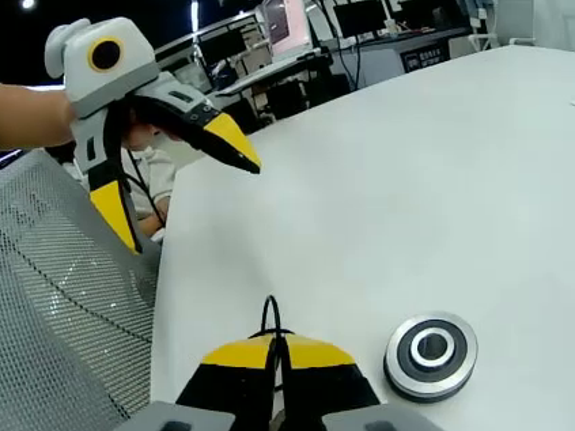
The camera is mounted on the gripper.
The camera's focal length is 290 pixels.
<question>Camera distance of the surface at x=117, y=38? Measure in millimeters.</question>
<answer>It's about 151 millimeters away.</answer>
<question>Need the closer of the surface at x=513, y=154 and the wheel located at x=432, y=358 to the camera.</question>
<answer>It's the wheel located at x=432, y=358.</answer>
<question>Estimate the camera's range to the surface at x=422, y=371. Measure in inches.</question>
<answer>It's 3.9 inches away.</answer>
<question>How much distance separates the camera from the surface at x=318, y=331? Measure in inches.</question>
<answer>6.2 inches or so.</answer>
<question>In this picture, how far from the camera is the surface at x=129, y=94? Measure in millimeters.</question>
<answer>The camera is 192 millimeters from the surface at x=129, y=94.</answer>
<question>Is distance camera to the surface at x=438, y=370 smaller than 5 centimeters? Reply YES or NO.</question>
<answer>NO</answer>
